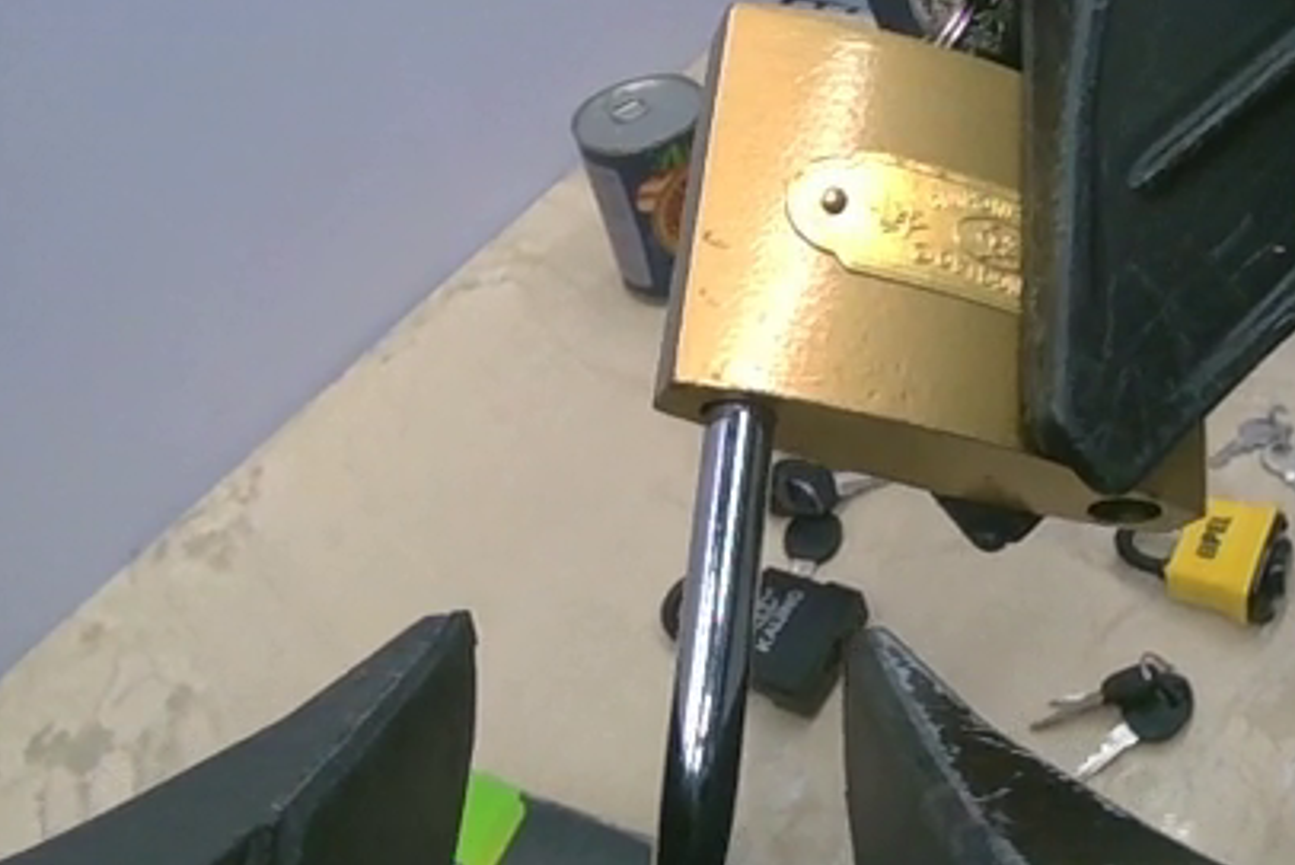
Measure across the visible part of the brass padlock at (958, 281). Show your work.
Real size ≈ 5.2 cm
Edge pixels: (914, 484), (1005, 67)
Size in pixels = sqrt((1005 - 914)^2 + (484 - 67)^2) = 427 px
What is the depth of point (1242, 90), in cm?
14.6
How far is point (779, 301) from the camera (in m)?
0.132
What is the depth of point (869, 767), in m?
0.121
